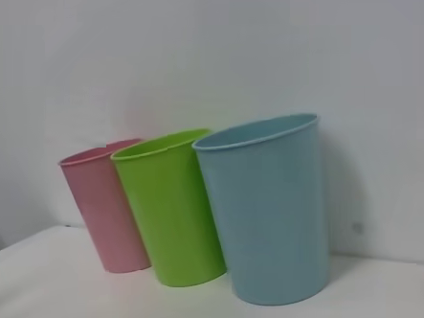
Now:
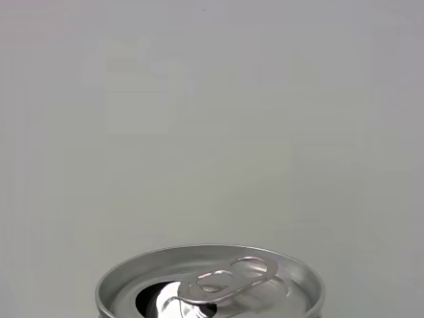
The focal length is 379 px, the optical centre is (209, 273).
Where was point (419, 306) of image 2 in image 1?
[314, 51]
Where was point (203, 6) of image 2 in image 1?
out of view
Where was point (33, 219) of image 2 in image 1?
[44, 49]
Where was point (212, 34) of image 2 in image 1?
out of view
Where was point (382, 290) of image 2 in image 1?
[293, 45]
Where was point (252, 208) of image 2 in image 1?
out of view
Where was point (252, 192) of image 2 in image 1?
out of view
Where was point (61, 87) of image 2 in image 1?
out of view
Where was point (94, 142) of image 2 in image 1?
out of view
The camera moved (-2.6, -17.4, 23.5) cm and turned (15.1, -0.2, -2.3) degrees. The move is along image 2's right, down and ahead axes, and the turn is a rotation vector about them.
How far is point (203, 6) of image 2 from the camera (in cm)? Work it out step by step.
Match in image 1: out of view, so can't triangulate
Depth: about 36.4 cm
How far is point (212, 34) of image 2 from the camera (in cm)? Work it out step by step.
Match in image 1: out of view, so can't triangulate
Depth: about 36.6 cm
